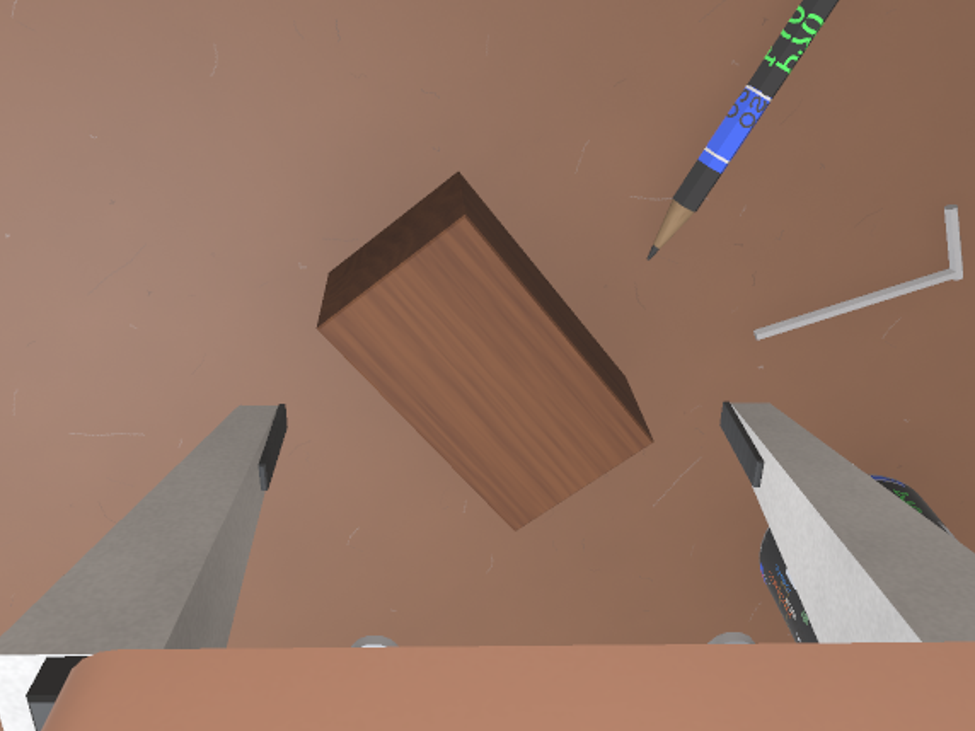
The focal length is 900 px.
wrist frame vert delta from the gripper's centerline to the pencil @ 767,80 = 3.6 cm up
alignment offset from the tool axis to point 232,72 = 7.1 cm left, 3.8 cm up
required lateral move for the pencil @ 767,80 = right
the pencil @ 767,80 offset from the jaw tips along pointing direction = 12.7 cm
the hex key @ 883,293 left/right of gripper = right
